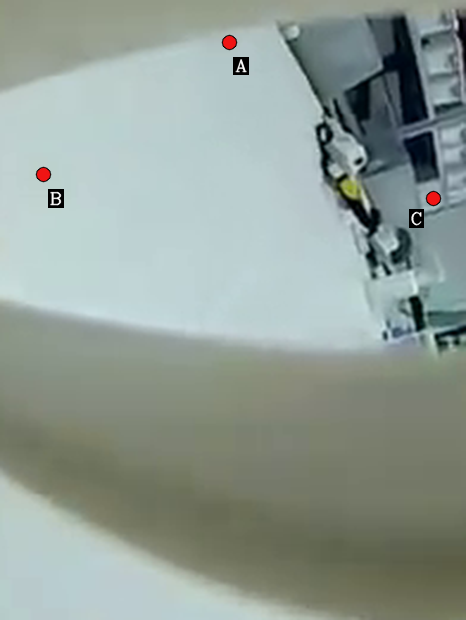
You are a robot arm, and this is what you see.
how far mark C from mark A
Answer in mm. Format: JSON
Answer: {"value_mm": 3812}
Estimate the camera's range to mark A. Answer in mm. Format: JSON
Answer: {"value_mm": 555}
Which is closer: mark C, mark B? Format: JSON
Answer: {"value": "mark B"}
